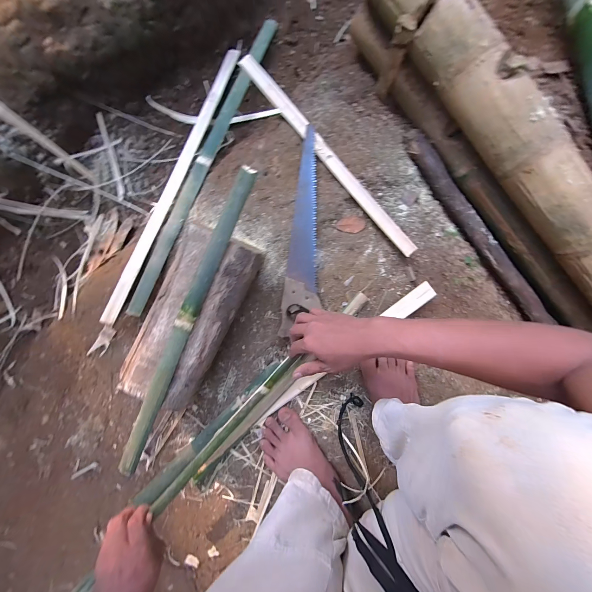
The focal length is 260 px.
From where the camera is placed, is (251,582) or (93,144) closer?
(251,582)

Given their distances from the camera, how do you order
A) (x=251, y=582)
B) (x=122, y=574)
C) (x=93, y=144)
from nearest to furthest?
(x=251, y=582), (x=122, y=574), (x=93, y=144)

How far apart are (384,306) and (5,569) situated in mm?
958

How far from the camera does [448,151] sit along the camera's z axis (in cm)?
46.6

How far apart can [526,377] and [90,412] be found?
721 mm

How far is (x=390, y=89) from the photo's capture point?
0.47 metres

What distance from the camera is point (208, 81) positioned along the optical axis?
0.61 meters

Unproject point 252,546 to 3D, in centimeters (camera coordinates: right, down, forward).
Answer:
(-4.9, 28.3, 29.3)

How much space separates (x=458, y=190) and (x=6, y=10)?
0.86 meters

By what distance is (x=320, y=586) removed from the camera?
25.1 cm

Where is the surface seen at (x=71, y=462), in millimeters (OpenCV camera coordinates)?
(-460, 341, 532)

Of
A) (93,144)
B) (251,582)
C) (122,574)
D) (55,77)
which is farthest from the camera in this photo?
(93,144)

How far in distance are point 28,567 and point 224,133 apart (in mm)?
1003

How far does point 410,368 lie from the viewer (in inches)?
19.66

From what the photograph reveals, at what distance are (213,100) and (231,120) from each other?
7.2 cm

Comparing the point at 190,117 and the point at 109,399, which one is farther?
the point at 190,117

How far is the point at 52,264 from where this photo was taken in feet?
2.00

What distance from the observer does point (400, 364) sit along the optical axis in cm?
50.1

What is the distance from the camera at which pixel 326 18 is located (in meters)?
0.61

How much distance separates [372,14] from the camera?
0.42 metres

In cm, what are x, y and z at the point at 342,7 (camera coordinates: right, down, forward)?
(10.8, -67.6, 61.0)

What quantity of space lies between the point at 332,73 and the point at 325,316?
1.592ft

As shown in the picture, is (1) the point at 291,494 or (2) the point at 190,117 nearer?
(1) the point at 291,494
